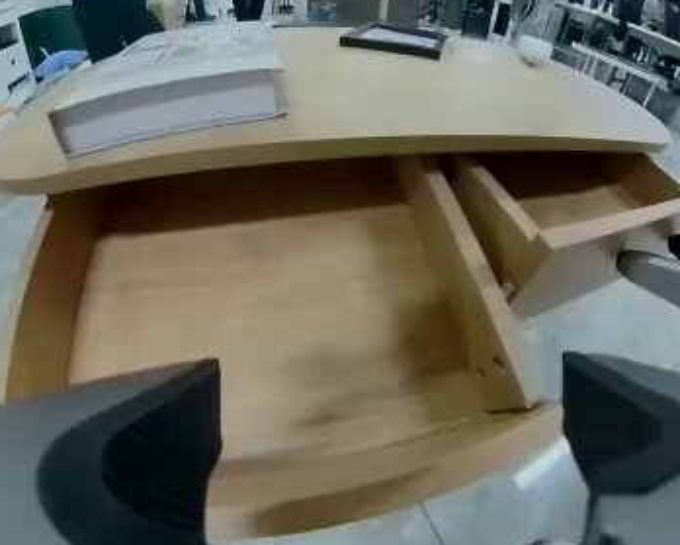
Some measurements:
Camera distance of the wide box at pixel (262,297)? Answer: Maybe 244 millimetres.
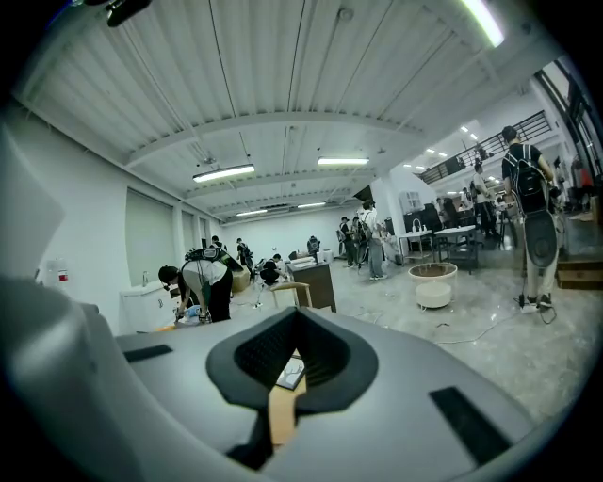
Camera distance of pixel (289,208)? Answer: Maybe 4799 millimetres.
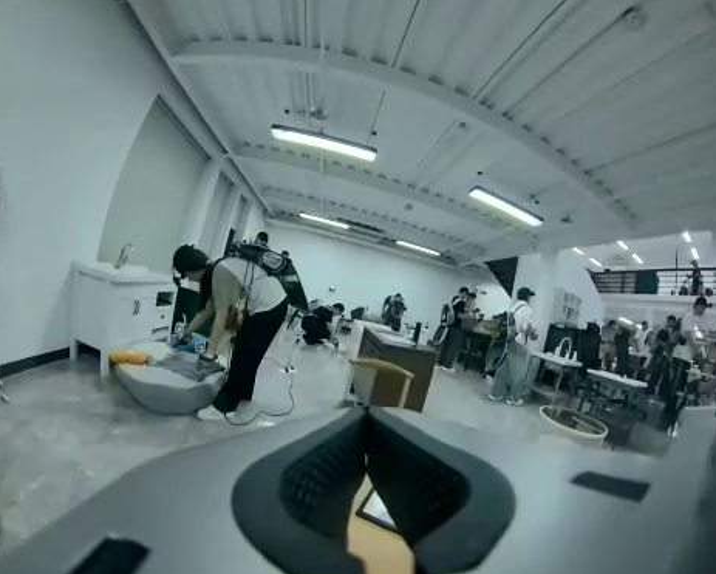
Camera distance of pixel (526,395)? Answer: Maybe 3170 millimetres.
